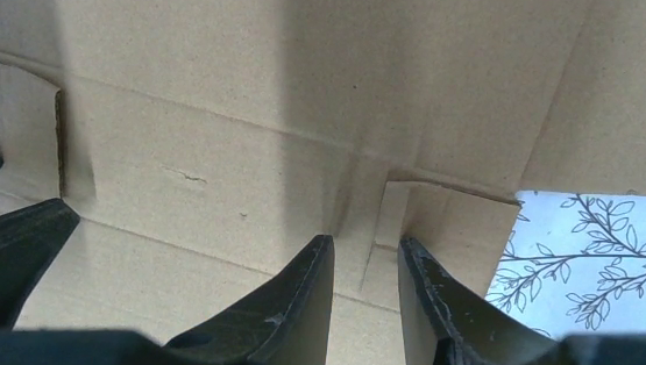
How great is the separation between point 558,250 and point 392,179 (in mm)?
52

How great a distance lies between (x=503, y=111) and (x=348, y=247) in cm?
6.1

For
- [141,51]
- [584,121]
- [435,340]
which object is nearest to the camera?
[435,340]

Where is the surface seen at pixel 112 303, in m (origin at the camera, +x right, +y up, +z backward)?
(-0.076, -0.044, -0.188)

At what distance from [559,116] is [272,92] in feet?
0.250

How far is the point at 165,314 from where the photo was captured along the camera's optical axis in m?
0.184

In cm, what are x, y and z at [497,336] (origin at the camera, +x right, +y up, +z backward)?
(2.6, -2.3, -7.3)

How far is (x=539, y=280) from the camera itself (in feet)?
0.472

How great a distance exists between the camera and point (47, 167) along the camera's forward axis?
0.557 feet

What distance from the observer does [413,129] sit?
0.135 m

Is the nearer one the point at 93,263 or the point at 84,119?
the point at 84,119

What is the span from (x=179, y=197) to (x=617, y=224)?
5.09 inches

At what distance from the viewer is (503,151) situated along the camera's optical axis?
131mm

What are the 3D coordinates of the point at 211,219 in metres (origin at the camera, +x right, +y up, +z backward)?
(-0.035, -0.012, -0.162)

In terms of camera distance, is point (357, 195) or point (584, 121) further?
point (357, 195)

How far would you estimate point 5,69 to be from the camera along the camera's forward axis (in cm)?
15.8

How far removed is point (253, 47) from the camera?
0.136 metres

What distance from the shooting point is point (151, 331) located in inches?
7.43

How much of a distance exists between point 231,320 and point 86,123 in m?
0.102

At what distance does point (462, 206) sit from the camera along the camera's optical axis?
0.140m

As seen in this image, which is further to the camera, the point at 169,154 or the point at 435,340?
the point at 169,154

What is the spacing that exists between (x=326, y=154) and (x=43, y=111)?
89 mm

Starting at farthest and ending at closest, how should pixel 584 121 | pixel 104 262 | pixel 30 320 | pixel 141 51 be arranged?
pixel 30 320
pixel 104 262
pixel 141 51
pixel 584 121
